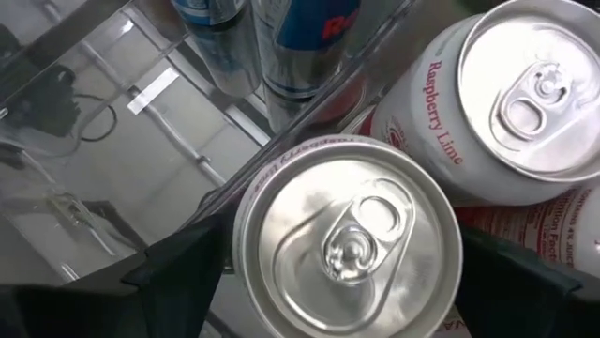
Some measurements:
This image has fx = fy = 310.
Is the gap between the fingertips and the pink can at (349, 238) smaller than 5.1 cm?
yes

